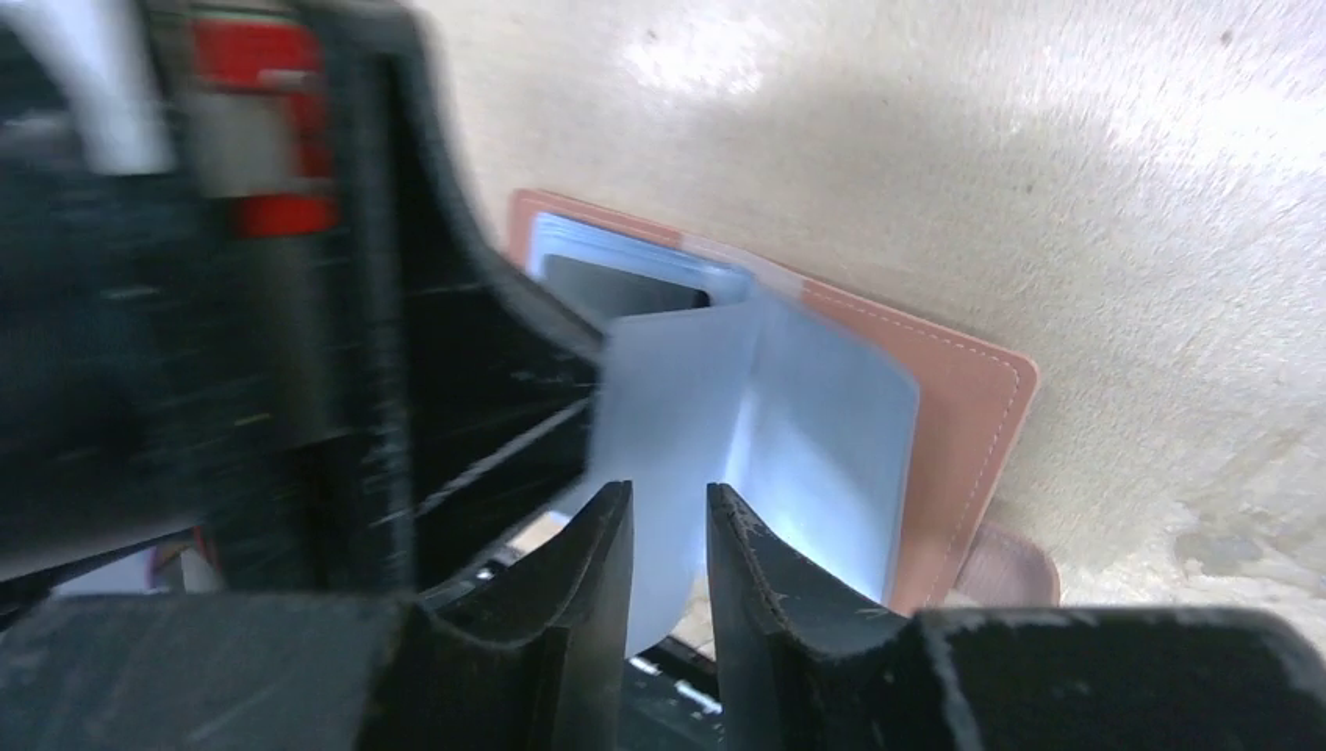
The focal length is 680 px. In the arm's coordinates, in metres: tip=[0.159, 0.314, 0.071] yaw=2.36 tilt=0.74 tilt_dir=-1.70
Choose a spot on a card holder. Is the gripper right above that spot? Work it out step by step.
Card holder: at (956, 424)
Where the gripper would land: (760, 437)
Offset right in the picture ≈ 0.051 m
Offset up in the picture ≈ 0.008 m
Picture right, in the arm's axes = (cos(yaw), sin(yaw)) = (cos(2.36), sin(2.36)) = (-0.710, 0.704)
Picture up, in the arm's axes = (-sin(yaw), cos(yaw)) = (-0.704, -0.710)
Move = offset right × picture right + offset up × picture up = 0.051 × (-0.710, 0.704) + 0.008 × (-0.704, -0.710) = (-0.042, 0.030) m
Goal = tip + move = (0.159, 0.314) + (-0.042, 0.030) = (0.117, 0.344) m
Length of the move = √((-0.042)² + 0.030²) = 0.052 m
Lined up (within 0.02 m)? 0.052 ≥ 0.02, so no
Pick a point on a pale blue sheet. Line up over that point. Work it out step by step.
Pale blue sheet: at (704, 413)
Where the gripper would land: (760, 437)
Offset right in the picture ≈ -0.009 m
Offset up in the picture ≈ 0.009 m
Picture right, in the arm's axes = (cos(yaw), sin(yaw)) = (cos(2.36), sin(2.36)) = (-0.710, 0.704)
Picture up, in the arm's axes = (-sin(yaw), cos(yaw)) = (-0.704, -0.710)
Move = offset right × picture right + offset up × picture up = -0.009 × (-0.710, 0.704) + 0.009 × (-0.704, -0.710) = (0.000, -0.013) m
Goal = tip + move = (0.159, 0.314) + (0.000, -0.013) = (0.159, 0.301) m
Length of the move = √(0.000² + (-0.013)²) = 0.013 m
Lined up before moving (within 0.02 m)? 0.013 < 0.02, so yes
